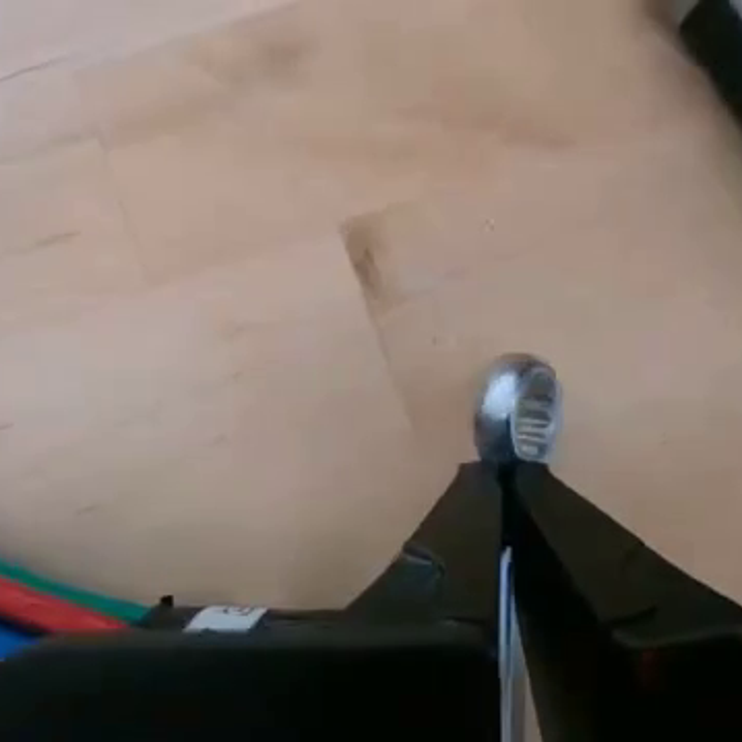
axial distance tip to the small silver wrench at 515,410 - 1.0 cm
